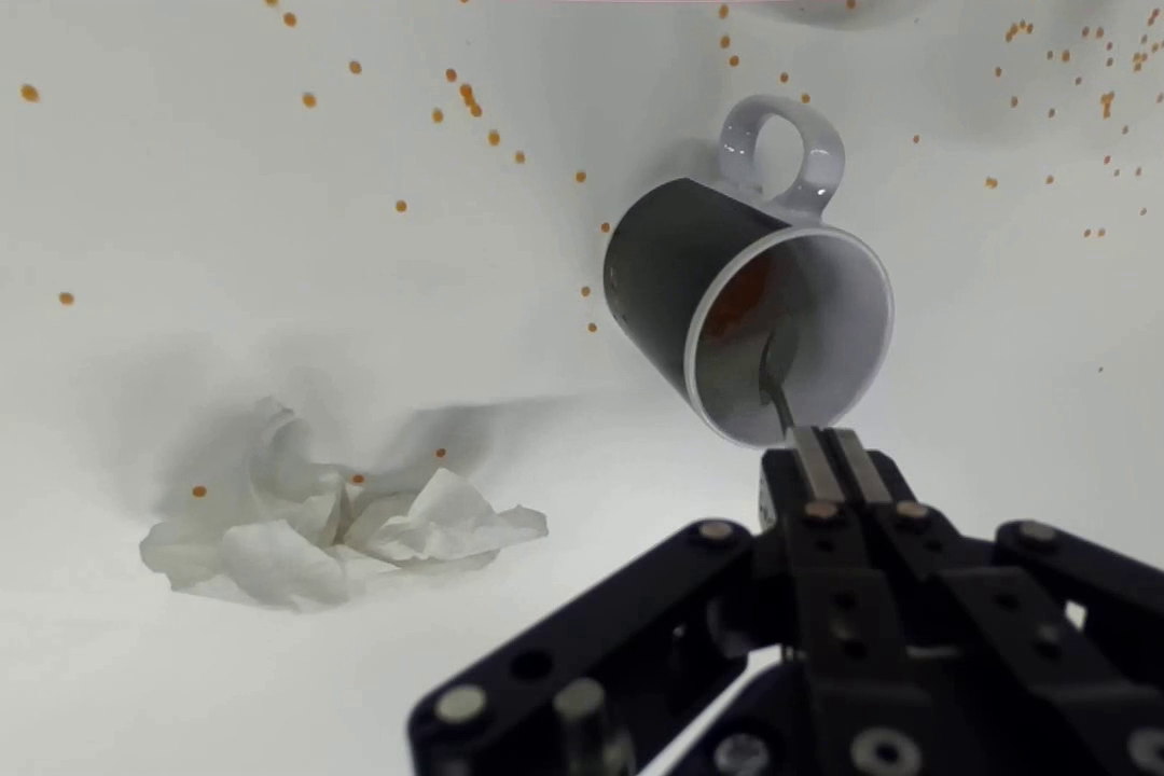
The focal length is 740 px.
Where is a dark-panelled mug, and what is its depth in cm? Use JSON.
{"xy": [730, 267], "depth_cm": 24.4}
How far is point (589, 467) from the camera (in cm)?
38.0
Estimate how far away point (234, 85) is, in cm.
25.2
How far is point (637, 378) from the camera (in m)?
0.367
